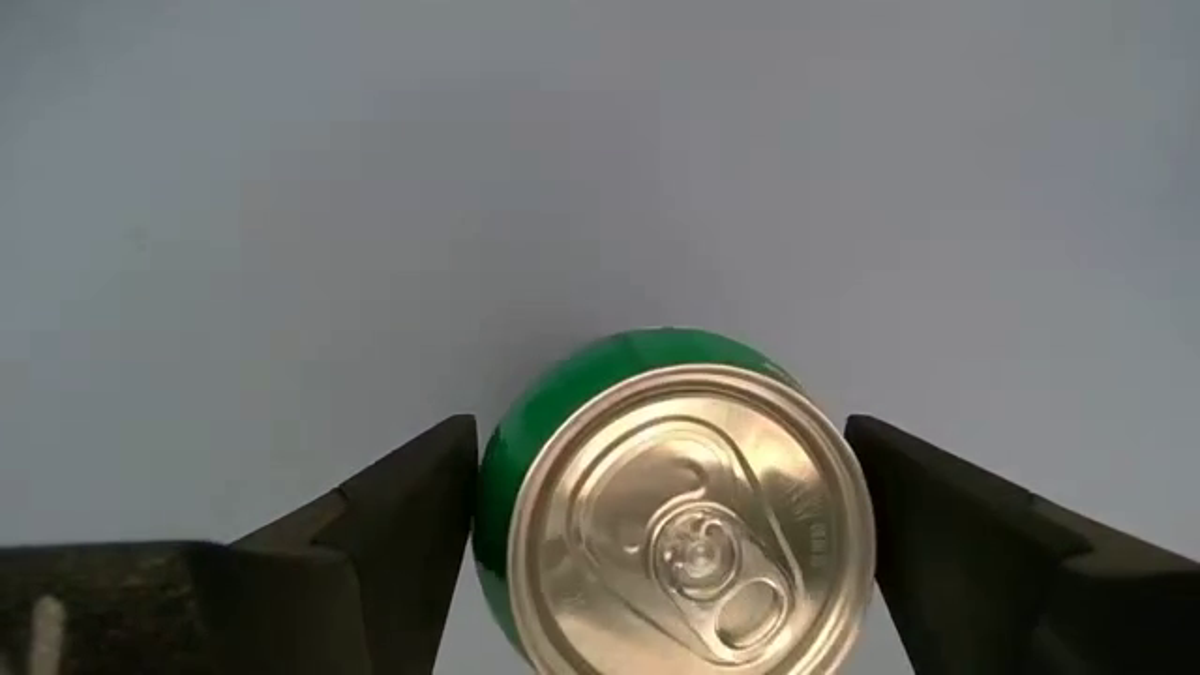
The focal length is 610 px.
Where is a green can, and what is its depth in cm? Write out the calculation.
Location: (670, 505)
Opposite edges: (479, 501), (870, 501)
Apparent span = 870 - 479 = 391 px
Physical span ≈ 5.6 cm
Depth = focal length · physical span / apparent span = 610 · 5.6 / 391 = 8.7 cm
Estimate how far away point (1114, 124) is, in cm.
23.4
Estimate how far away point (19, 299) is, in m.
0.172
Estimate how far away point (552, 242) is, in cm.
20.2
